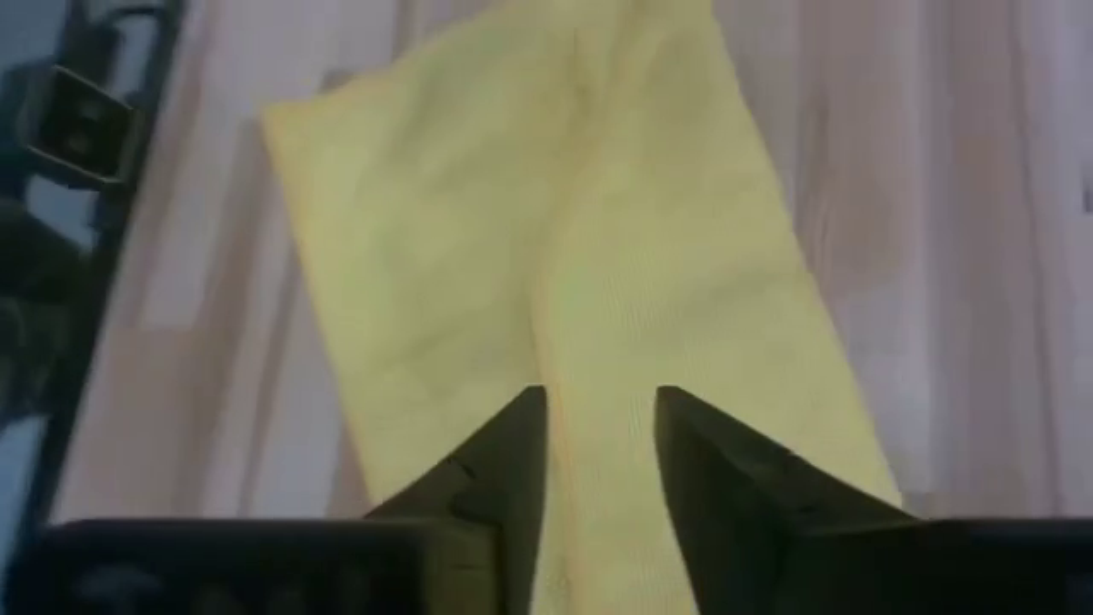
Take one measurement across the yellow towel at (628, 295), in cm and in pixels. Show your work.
Physical span ≈ 19.2 cm
Endpoints: (346, 405), (792, 233)
Span in the image = √((792 − 346)² + (405 − 233)²) = 478 px
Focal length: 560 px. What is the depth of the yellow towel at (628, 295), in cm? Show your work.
Depth = focal length × physical span / span in the image = 560 × 19.2 / 478 = 22.5 cm
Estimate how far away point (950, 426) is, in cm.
18.3
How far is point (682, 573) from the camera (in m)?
0.191
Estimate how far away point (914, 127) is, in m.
0.207
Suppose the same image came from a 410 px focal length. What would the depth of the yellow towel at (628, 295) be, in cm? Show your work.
Depth = focal length × physical span / span in the image = 410 × 19.2 / 478 = 16.5 cm
